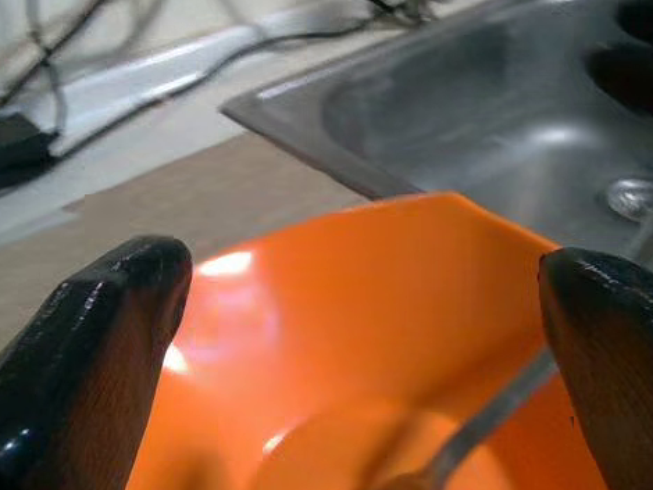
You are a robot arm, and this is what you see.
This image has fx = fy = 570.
Say the depth of point (286, 0).
Options: 566 mm | 394 mm

566 mm

Say the depth of point (60, 396).
Options: 6 mm | 60 mm | 13 mm | 28 mm

60 mm

Say the depth of point (232, 393).
Options: 210 mm | 139 mm | 91 mm | 60 mm

210 mm

Say the depth of point (56, 157).
Options: 676 mm | 264 mm | 423 mm

423 mm

Say the depth of point (249, 253).
Options: 143 mm | 514 mm | 335 mm | 219 mm

219 mm

Say the depth of point (128, 90).
Options: 484 mm | 714 mm | 1053 mm

484 mm

At what distance from the camera does point (227, 35) appear?
Options: 988 mm | 1825 mm | 535 mm

535 mm

Between point (227, 35) and point (60, 396), how far is it?
Options: 131 mm | 263 mm | 1057 mm | 527 mm

527 mm

